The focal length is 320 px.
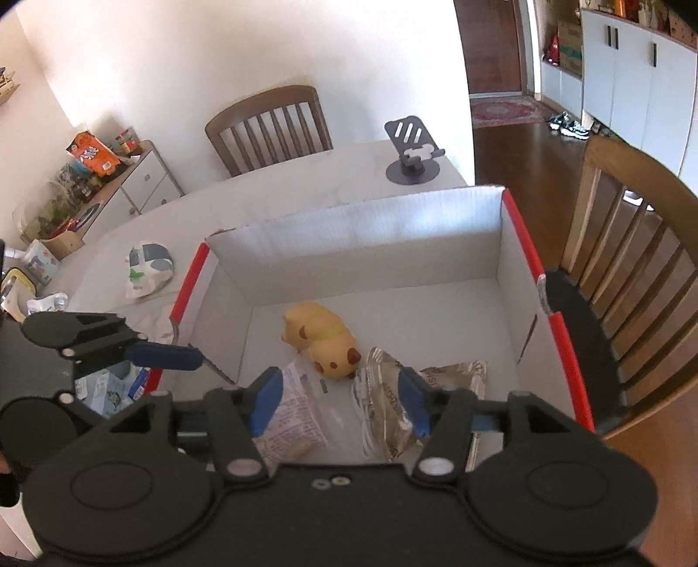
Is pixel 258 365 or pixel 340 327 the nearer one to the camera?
pixel 340 327

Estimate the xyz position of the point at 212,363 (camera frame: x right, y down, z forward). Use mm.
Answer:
(-118, 60, 278)

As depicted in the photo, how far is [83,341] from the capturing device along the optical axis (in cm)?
15.8

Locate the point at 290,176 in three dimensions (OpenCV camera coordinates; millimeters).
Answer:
(-91, -217, 547)

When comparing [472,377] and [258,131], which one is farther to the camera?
[258,131]

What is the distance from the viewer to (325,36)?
84.7 cm

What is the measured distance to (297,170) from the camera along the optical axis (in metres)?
0.553

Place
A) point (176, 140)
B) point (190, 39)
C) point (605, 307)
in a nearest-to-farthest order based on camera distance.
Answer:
point (605, 307) < point (190, 39) < point (176, 140)

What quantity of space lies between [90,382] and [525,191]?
1.855 metres

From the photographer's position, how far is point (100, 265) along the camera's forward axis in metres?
0.603

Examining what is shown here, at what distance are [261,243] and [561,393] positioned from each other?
10.51 inches

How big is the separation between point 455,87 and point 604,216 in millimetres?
1003

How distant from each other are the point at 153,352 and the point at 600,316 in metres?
0.764

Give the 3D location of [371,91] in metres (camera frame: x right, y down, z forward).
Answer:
(0.112, -0.760, 1.022)

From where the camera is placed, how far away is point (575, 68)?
1403 millimetres

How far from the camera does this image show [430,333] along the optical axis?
0.289 metres

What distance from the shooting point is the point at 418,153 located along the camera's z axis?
0.401 metres

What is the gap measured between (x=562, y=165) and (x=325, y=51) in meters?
1.530

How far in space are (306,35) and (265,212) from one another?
2.754ft

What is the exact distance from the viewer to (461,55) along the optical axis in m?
0.876

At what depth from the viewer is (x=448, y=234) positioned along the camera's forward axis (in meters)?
0.269

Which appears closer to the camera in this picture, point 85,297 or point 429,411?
point 429,411

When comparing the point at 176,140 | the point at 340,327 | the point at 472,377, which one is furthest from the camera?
the point at 176,140
